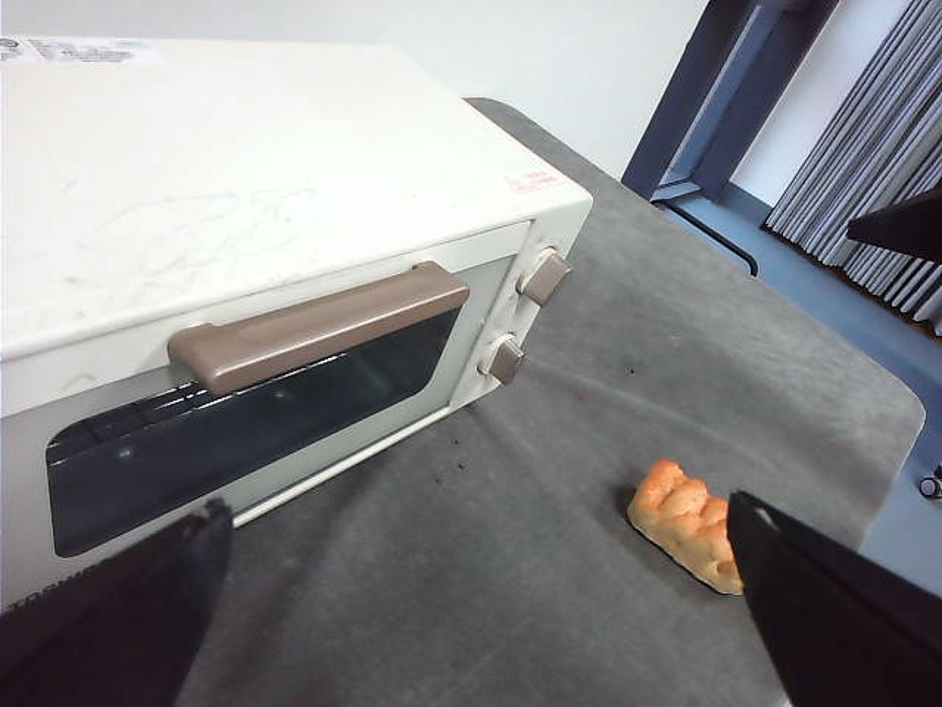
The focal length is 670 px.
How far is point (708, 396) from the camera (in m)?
0.678
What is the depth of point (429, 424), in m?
0.482
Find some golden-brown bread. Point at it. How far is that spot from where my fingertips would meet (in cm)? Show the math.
Where the fingertips would meet: at (487, 515), depth ≈ 12.3 cm
Golden-brown bread: at (685, 523), depth ≈ 47.5 cm
Forward = object depth - fingertip depth = 47.5 - 12.3 = 35.2 cm
Right of the fingertips ≈ 14.3 cm
Down from the fingertips ≈ 9.0 cm
Straight-line distance = √(forward² + right² + down²) = √(35.2² + 14.3² + 9.0²) = 39.0 cm
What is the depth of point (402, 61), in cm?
47.3
